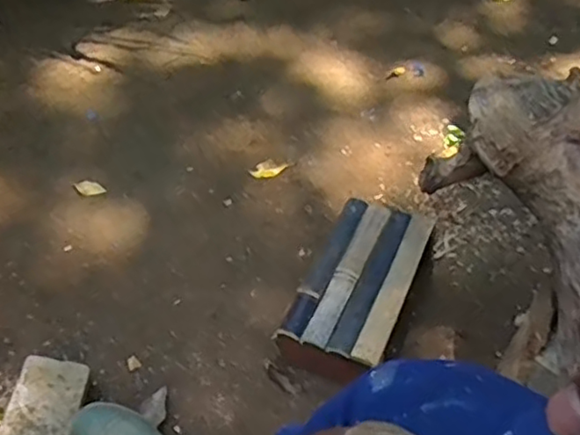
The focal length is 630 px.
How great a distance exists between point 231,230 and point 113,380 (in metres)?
0.411

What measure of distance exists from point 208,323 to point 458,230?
1.842 ft

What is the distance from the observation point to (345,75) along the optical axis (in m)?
1.802

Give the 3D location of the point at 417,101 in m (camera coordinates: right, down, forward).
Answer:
(0.345, -0.313, 1.690)

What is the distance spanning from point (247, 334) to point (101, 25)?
1.345m

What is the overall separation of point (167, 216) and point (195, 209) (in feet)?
0.216

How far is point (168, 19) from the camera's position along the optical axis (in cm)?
205.8

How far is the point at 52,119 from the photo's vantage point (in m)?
1.681

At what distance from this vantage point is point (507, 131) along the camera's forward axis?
2.401 feet

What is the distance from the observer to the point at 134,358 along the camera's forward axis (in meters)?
1.175

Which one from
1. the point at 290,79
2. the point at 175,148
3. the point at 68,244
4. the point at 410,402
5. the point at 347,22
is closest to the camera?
the point at 410,402

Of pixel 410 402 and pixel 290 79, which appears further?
pixel 290 79

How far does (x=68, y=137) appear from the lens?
64.47 inches

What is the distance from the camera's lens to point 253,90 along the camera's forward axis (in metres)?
1.763

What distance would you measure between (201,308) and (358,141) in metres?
0.620

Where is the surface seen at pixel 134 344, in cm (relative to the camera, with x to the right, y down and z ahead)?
(-29.8, 24.3, 119.6)

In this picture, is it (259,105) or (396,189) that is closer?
(396,189)

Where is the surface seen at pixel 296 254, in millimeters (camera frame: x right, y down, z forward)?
(14, 78, 1329)

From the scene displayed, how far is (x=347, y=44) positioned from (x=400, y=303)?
1134 mm

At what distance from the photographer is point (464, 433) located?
459 millimetres

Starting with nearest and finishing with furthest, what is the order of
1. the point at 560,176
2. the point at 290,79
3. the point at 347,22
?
1. the point at 560,176
2. the point at 290,79
3. the point at 347,22

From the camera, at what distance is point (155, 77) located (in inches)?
71.23

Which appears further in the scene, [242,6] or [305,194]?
[242,6]
